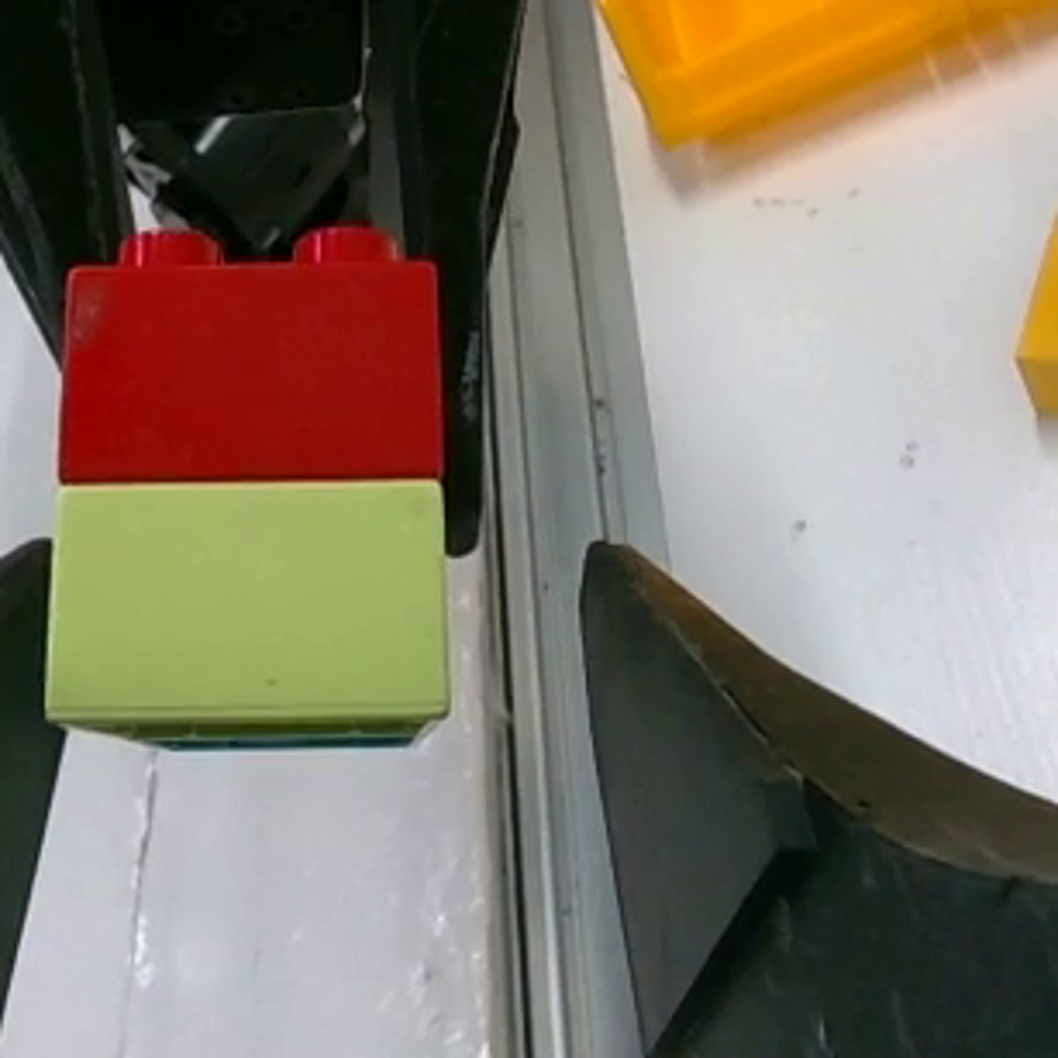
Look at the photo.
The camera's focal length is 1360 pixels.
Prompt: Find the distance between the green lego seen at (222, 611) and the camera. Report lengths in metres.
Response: Roughly 0.106 metres

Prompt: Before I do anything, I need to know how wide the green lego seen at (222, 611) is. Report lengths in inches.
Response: Roughly 0.8 inches

